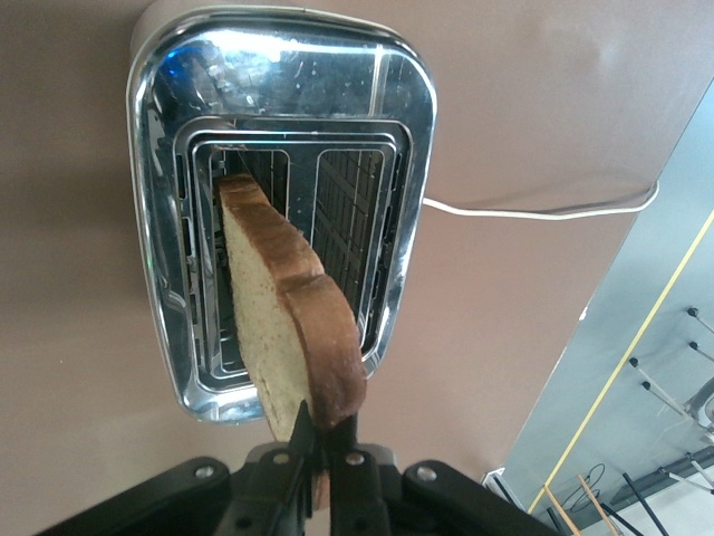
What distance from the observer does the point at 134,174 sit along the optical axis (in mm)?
191

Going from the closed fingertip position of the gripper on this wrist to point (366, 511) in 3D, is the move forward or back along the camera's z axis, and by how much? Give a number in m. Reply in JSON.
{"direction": "back", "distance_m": 0.074}

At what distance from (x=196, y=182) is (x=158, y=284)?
0.186 feet

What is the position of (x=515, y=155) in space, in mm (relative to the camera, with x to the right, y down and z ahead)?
(185, -135, 509)

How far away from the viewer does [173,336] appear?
0.23 meters

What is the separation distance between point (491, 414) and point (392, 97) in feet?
2.47

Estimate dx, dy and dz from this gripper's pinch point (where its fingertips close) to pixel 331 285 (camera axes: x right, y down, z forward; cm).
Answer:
(0.1, -5.5, -1.9)

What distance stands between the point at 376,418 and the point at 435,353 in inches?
5.57

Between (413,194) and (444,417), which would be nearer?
(413,194)

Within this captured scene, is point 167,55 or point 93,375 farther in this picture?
point 93,375

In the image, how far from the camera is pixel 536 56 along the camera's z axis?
45.0cm

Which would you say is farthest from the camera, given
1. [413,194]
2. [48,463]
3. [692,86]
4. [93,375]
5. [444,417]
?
[444,417]

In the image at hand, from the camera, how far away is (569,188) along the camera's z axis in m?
0.58

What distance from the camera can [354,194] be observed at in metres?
0.27

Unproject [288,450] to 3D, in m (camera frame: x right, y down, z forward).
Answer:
(-0.020, 0.051, 0.122)

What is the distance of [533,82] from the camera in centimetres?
46.5

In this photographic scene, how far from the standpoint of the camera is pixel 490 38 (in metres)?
0.42

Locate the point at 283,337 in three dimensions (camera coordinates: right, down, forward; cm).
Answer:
(-2.6, 2.4, 15.0)

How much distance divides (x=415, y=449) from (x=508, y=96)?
0.61m

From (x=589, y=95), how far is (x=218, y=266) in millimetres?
488

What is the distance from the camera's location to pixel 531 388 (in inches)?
32.93

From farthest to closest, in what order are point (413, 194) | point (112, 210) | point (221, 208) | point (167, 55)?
1. point (112, 210)
2. point (413, 194)
3. point (221, 208)
4. point (167, 55)

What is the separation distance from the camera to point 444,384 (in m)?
0.71

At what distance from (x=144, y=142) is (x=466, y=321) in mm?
537

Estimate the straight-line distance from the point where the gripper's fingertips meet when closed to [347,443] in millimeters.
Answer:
37

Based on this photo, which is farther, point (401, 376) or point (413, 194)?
point (401, 376)

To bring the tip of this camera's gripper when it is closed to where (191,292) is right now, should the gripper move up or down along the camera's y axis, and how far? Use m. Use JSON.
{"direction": "up", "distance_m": 0.048}
